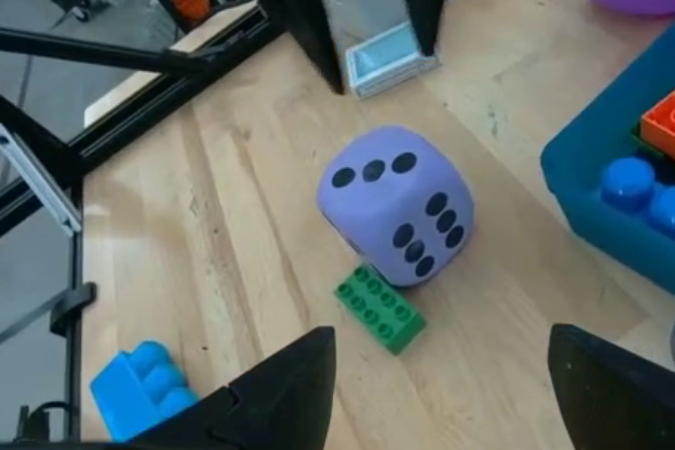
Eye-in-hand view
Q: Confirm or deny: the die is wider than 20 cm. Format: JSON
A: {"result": false}
